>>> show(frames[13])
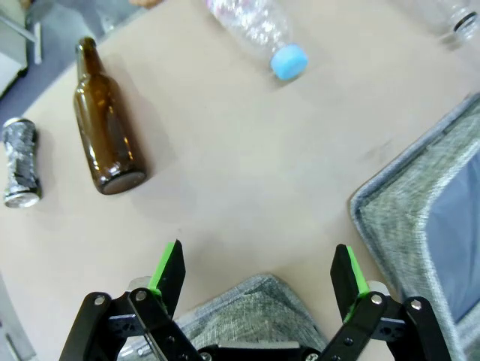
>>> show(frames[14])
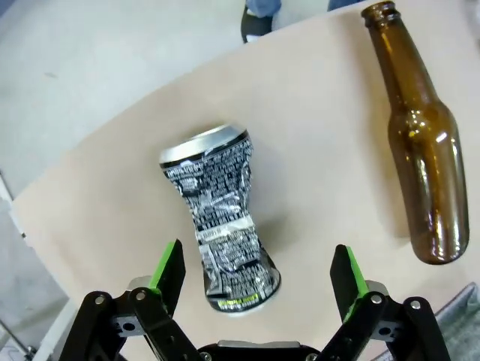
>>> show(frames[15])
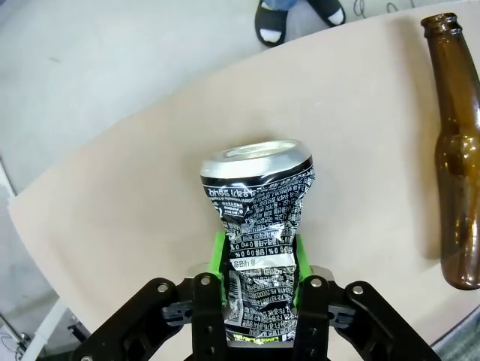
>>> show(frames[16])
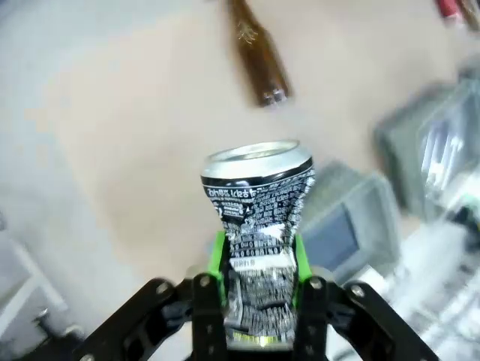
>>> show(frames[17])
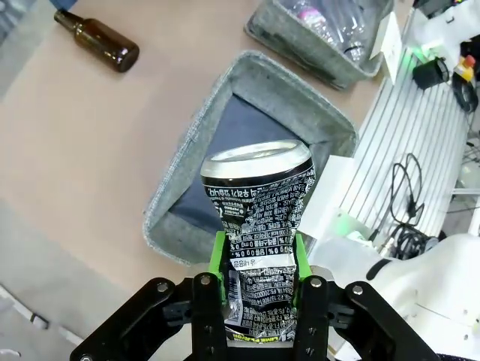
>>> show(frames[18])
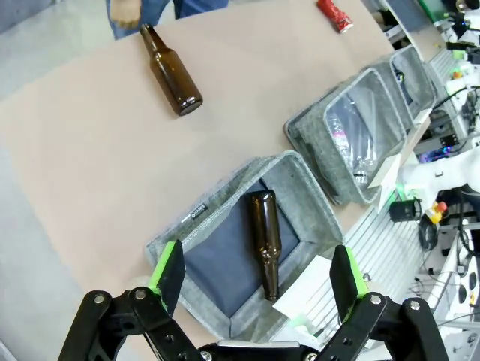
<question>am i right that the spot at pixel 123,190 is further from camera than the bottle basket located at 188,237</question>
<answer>yes</answer>
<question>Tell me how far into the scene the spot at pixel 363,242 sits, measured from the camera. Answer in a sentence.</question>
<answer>From the lens, the spot at pixel 363,242 is about 0.818 m away.</answer>
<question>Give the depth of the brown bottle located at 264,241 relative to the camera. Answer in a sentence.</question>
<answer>The range from the camera to the brown bottle located at 264,241 is 0.466 m.</answer>
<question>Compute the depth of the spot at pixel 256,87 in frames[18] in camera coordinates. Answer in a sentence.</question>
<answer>The estimated depth of the spot at pixel 256,87 in frames[18] from the camera is 0.553 m.</answer>
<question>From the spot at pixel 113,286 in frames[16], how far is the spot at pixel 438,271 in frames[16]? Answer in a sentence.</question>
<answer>A straight line from the spot at pixel 113,286 in frames[16] to the spot at pixel 438,271 in frames[16] would be 1.088 m long.</answer>
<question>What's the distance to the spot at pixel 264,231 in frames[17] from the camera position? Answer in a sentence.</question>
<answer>The scene depth at the spot at pixel 264,231 in frames[17] is 0.122 m.</answer>
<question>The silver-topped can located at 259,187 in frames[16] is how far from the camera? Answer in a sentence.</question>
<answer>By my estimate, the silver-topped can located at 259,187 in frames[16] is 0.117 m from the camera.</answer>
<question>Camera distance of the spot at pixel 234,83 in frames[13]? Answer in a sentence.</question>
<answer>The estimated depth of the spot at pixel 234,83 in frames[13] from the camera is 0.265 m.</answer>
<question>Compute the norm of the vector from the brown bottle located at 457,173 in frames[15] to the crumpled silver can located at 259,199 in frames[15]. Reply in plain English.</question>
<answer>Straight-line distance, the brown bottle located at 457,173 in frames[15] to the crumpled silver can located at 259,199 in frames[15]: 0.122 m.</answer>
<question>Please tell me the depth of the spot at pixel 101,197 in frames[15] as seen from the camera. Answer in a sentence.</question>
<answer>The distance from the camera to the spot at pixel 101,197 in frames[15] is 0.155 m.</answer>
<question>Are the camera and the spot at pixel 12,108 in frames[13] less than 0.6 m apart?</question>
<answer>no</answer>
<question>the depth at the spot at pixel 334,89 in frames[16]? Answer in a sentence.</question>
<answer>The z-distance from the camera to the spot at pixel 334,89 in frames[16] is 0.434 m.</answer>
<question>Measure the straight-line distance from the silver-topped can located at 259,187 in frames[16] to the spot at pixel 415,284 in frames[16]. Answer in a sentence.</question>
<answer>The silver-topped can located at 259,187 in frames[16] and the spot at pixel 415,284 in frames[16] sit about 0.975 m from each other.</answer>
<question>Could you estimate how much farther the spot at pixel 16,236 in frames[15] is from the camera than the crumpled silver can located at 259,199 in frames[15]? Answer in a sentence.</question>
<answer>Compared with the crumpled silver can located at 259,199 in frames[15], the spot at pixel 16,236 in frames[15] is farther from the lens by 0.972 m.</answer>
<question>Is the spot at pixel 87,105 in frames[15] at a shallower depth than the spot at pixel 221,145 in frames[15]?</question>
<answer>no</answer>
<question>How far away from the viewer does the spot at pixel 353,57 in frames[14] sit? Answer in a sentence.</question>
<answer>The estimated depth of the spot at pixel 353,57 in frames[14] from the camera is 0.166 m.</answer>
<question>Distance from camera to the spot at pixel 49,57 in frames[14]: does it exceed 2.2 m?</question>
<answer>no</answer>
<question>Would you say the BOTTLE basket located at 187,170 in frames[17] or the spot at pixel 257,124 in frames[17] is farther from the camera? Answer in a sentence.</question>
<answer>Depth comparison of the BOTTLE basket located at 187,170 in frames[17] and the spot at pixel 257,124 in frames[17]: the farther is the spot at pixel 257,124 in frames[17].</answer>
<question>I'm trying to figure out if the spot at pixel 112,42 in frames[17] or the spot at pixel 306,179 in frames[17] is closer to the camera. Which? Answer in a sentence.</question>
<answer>Depth-wise, of the spot at pixel 112,42 in frames[17] and the spot at pixel 306,179 in frames[17], the nearer is the spot at pixel 306,179 in frames[17].</answer>
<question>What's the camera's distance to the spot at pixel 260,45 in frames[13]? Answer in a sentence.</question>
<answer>The camera's distance to the spot at pixel 260,45 in frames[13] comes out to 0.260 m.</answer>
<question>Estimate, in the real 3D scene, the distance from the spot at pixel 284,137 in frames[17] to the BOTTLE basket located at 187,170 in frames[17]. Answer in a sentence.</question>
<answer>The spot at pixel 284,137 in frames[17] and the BOTTLE basket located at 187,170 in frames[17] are 0.184 m apart.</answer>
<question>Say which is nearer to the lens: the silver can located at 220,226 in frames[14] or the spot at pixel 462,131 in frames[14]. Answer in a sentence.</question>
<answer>Of the spot at pixel 462,131 in frames[14] and the silver can located at 220,226 in frames[14], the one nearer the lens is the silver can located at 220,226 in frames[14].</answer>
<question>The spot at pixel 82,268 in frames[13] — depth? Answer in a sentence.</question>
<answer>The estimated depth of the spot at pixel 82,268 in frames[13] from the camera is 0.275 m.</answer>
